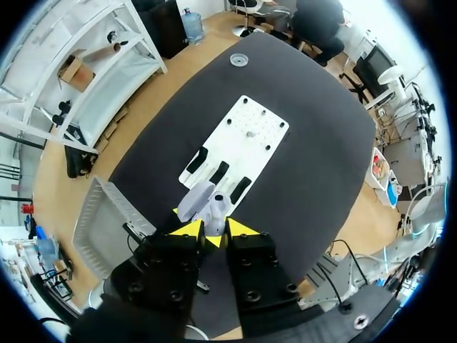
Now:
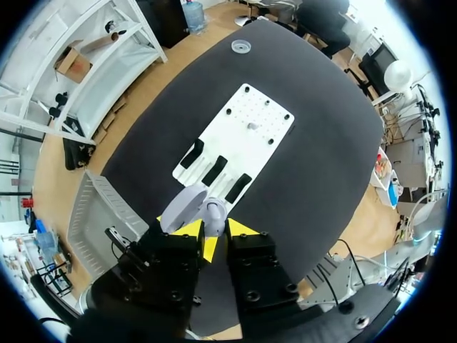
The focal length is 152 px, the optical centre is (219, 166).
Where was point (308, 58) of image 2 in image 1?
[302, 68]
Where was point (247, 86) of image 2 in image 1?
[245, 98]
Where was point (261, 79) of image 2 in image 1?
[258, 90]
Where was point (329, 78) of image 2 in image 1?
[322, 85]
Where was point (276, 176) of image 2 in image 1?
[274, 179]
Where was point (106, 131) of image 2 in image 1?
[108, 141]
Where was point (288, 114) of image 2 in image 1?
[283, 122]
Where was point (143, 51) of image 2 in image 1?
[144, 62]
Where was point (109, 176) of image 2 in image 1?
[116, 182]
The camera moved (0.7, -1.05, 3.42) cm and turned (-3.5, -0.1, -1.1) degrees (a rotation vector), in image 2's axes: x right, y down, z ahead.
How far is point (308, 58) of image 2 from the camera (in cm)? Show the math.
In image 1: (302, 68)
Lens distortion: too large to triangulate
Estimated depth ≈ 35.1 cm
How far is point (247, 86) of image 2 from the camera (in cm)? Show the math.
In image 1: (245, 98)
Lens distortion: too large to triangulate
Estimated depth ≈ 33.7 cm
